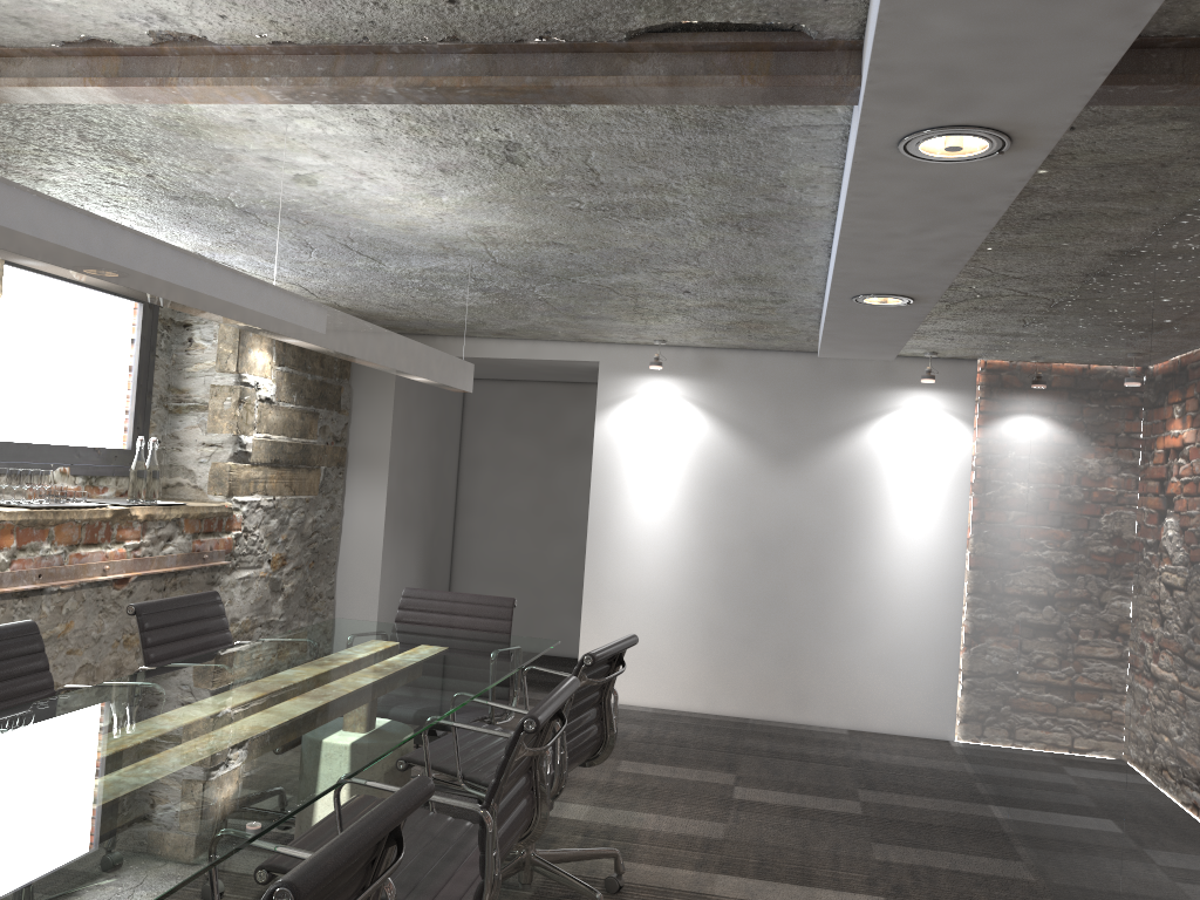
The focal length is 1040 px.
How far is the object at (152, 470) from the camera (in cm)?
469.4
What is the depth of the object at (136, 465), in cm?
460.3
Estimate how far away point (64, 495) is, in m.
4.173
